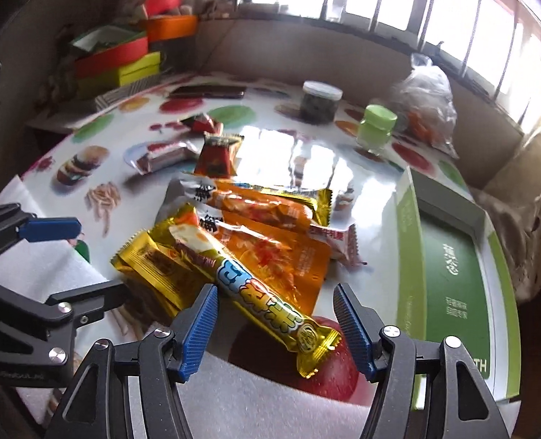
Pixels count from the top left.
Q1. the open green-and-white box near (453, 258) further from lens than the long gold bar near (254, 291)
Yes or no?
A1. Yes.

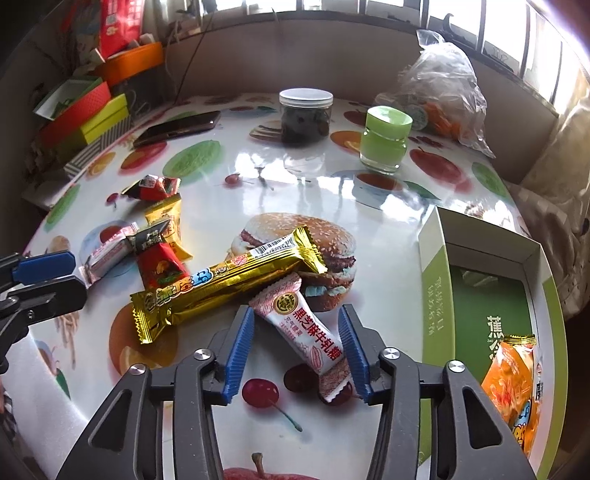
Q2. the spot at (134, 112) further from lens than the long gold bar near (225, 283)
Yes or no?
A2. Yes.

